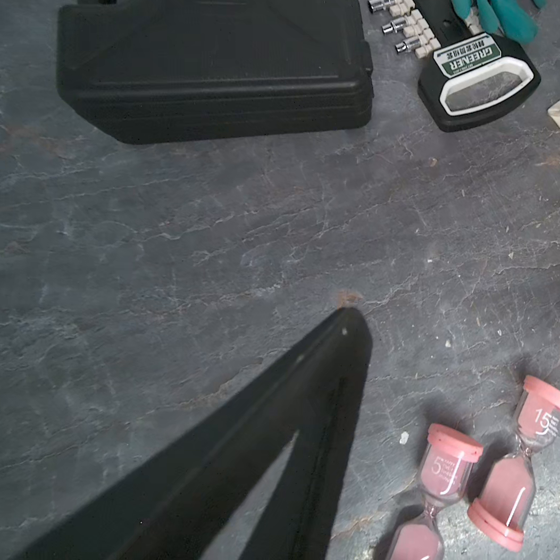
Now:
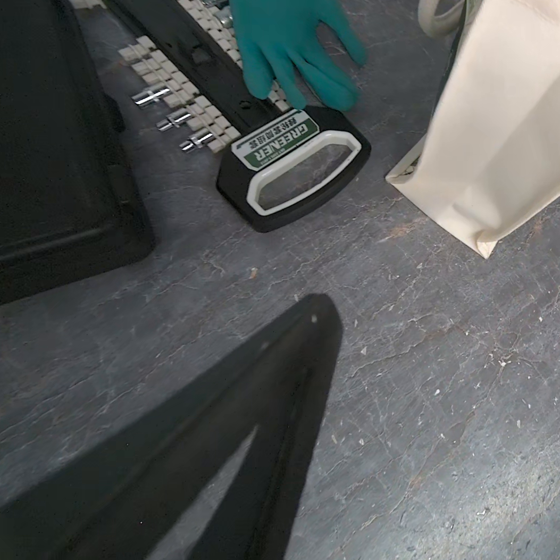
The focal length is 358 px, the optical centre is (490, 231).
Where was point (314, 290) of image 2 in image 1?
[477, 190]
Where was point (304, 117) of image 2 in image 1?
[490, 42]
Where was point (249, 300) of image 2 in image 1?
[427, 184]
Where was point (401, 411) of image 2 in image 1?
[534, 320]
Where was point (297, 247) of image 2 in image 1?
[469, 151]
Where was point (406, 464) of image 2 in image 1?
[534, 367]
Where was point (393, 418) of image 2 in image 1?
[527, 323]
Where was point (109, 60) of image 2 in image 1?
out of view
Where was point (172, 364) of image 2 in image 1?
[365, 218]
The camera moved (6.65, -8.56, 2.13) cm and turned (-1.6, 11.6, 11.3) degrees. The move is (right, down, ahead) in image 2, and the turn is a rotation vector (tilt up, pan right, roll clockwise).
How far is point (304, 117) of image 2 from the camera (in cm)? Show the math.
In image 1: (490, 42)
Lens distortion: small, but non-square pixels can throw off triangulation
Depth by eye: about 32.5 cm
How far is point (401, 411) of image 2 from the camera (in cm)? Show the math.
In image 1: (534, 320)
Lens distortion: small, but non-square pixels can throw off triangulation
Depth by eye: about 32.1 cm
